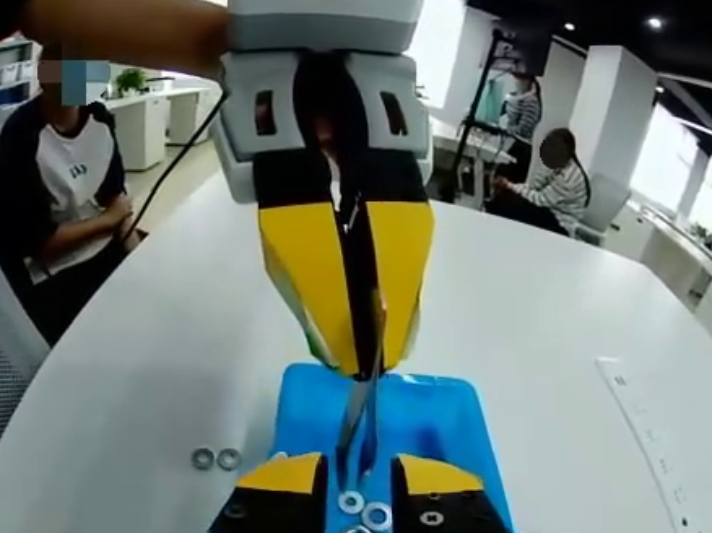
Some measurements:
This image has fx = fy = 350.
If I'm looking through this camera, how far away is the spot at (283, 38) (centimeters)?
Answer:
approximately 11.4cm
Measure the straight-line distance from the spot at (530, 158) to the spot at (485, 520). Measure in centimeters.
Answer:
approximately 237.8cm
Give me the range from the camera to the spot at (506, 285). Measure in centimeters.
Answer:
approximately 44.9cm
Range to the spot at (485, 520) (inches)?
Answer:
approximately 2.4in
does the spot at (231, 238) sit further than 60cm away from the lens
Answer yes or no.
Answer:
no
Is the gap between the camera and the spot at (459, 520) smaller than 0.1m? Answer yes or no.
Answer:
yes
